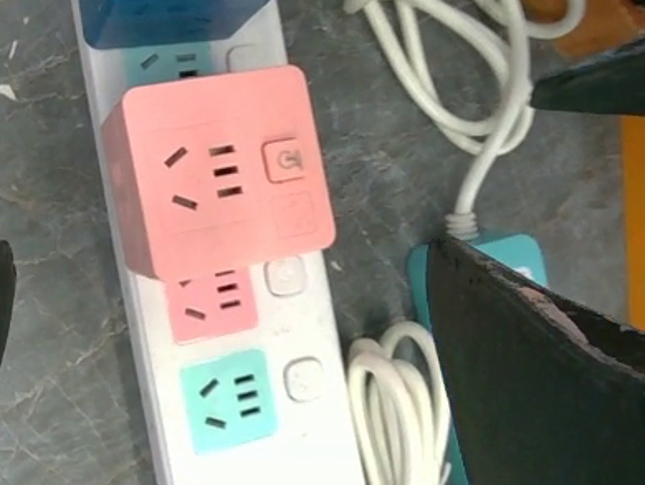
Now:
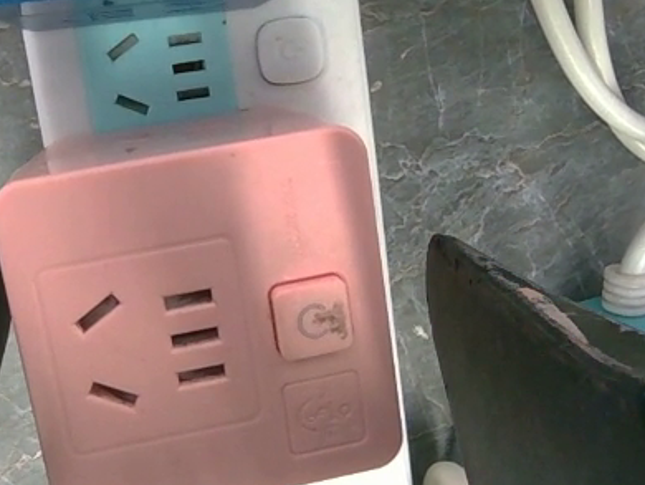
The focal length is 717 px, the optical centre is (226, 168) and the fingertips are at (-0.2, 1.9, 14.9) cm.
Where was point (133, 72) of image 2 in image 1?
[156, 75]
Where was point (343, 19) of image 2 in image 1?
[276, 46]
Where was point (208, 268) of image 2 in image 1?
[231, 134]
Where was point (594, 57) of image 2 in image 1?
[420, 76]
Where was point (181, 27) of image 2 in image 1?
[184, 49]
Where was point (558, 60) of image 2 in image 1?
[400, 81]
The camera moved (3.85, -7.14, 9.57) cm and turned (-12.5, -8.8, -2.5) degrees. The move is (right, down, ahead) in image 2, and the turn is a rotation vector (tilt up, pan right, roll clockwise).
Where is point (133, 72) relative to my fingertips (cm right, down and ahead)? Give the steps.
Same point in image 1: (156, 75)
Lens distortion: small
Corrected for the turn = (156, 75) rotated by (12.5, 8.8, 2.5) degrees = (274, -92)
Disparity in y = -92 − 72 = -164 px
Pixels from centre = -92 − 168 = -260 px
Depth = (focal length × move down − pixels from centre × move ahead) / disparity = (717 × (-7.14) − (-260) × 9.57) / (-164) = (-5119.38 − (-2488.2)) / (-164) = -2631.18 / (-164) = 16.0 cm
Right of the camera = (x − centre x) × depth / focal length = (133 − 226) × 16.0 / 717 = -2.1 cm
Down from the camera = (y − centre y) × depth / focal length = (72 − 168) × 16.0 / 717 = -2.1 cm
Offset = (right, down, depth) − fingertips = (-2.1, -2.1, 16.0) − (-0.2, 1.9, 14.9) = (-1.9, -4.0, 1.1) cm
Between the fingers? no
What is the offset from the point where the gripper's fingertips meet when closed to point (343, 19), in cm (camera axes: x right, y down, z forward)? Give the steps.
Same point in image 1: (276, 46)
Lens distortion: small
Corrected for the turn = (276, 46) rotated by (12.5, 8.8, 2.5) degrees = (406, -124)
Disparity in y = -124 − 19 = -143 px
Pixels from centre = -124 − 168 = -292 px
Depth = (focal length × move down − pixels from centre × move ahead) / disparity = (717 × (-7.14) − (-292) × 9.57) / (-143) = (-5119.38 − (-2794.44)) / (-143) = -2324.94 / (-143) = 16.3 cm
Right of the camera = (x − centre x) × depth / focal length = (343 − 226) × 16.3 / 717 = 2.7 cm
Down from the camera = (y − centre y) × depth / focal length = (19 − 168) × 16.3 / 717 = -3.4 cm
Offset = (right, down, depth) − fingertips = (2.7, -3.4, 16.3) − (-0.2, 1.9, 14.9) = (2.9, -5.3, 1.4) cm
Between the fingers? no
